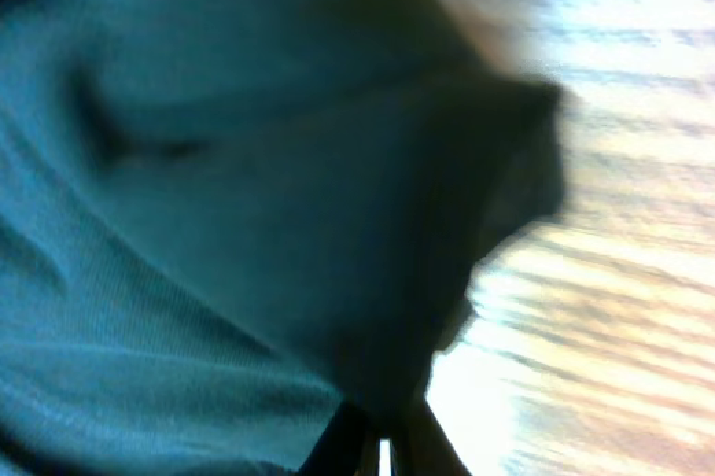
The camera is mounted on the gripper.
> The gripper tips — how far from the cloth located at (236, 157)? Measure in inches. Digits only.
2.7
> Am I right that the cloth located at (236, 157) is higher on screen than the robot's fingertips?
yes
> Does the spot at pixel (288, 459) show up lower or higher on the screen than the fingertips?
lower
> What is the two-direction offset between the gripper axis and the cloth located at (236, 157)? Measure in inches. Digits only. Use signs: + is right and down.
-1.5, -1.7
